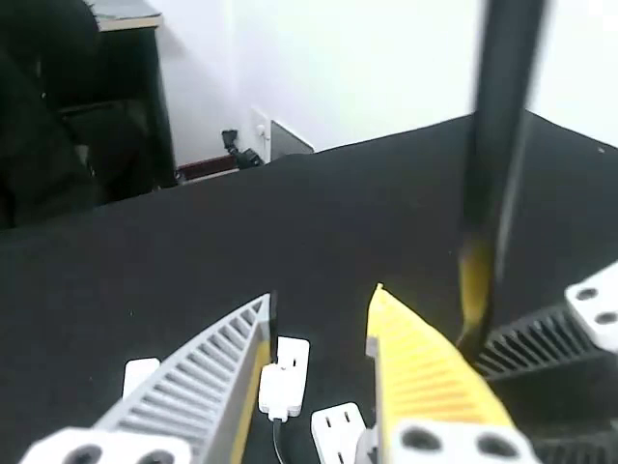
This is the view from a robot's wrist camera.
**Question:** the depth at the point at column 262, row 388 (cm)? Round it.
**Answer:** 28 cm.

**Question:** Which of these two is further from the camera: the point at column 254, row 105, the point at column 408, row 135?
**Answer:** The point at column 254, row 105.

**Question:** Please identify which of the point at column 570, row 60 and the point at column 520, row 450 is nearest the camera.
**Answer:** The point at column 520, row 450.

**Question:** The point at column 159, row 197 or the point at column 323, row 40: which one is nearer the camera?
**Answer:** The point at column 159, row 197.

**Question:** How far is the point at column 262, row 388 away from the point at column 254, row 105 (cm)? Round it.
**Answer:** 131 cm.

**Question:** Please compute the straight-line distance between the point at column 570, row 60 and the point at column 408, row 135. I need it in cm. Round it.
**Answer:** 29 cm.

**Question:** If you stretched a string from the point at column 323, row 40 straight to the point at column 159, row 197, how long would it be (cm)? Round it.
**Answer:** 74 cm.

